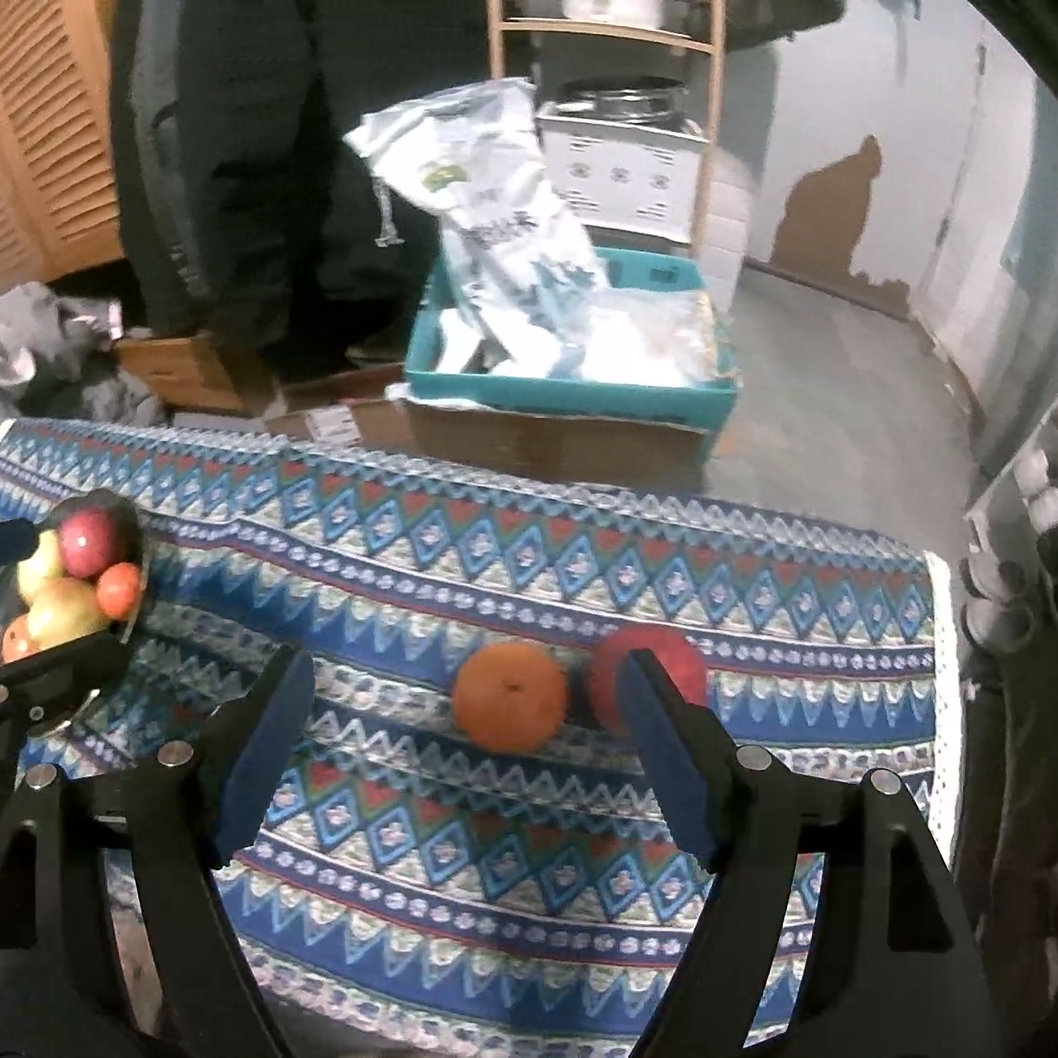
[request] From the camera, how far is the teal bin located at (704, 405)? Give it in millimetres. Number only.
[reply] 461
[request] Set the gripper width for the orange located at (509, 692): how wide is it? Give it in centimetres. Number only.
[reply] 6.5
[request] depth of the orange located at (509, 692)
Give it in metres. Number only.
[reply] 0.260
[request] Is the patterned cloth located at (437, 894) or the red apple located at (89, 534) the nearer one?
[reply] patterned cloth
